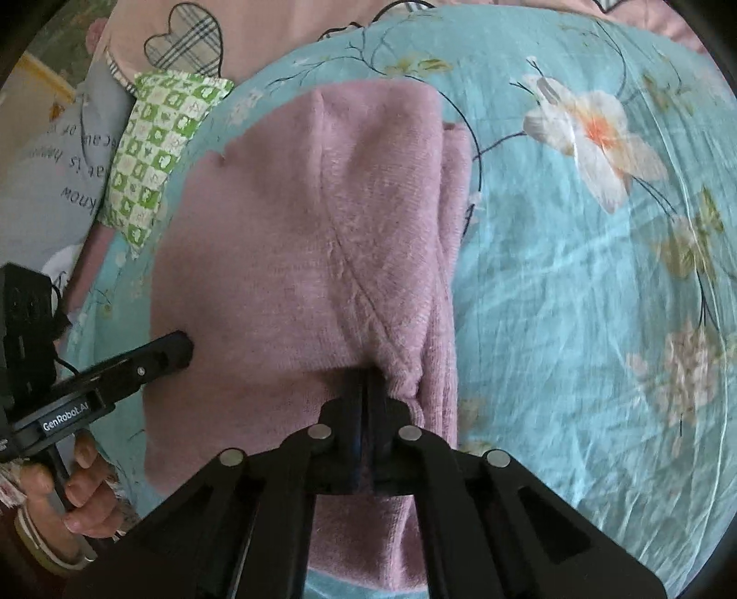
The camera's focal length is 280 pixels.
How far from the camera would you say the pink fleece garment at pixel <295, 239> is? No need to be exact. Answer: About 13 cm.
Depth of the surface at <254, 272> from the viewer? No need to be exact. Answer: About 13 cm.
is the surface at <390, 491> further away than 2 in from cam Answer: Yes.
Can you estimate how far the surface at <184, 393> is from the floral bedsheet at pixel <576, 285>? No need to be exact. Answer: About 22 cm.
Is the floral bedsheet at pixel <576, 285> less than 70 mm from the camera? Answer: No.
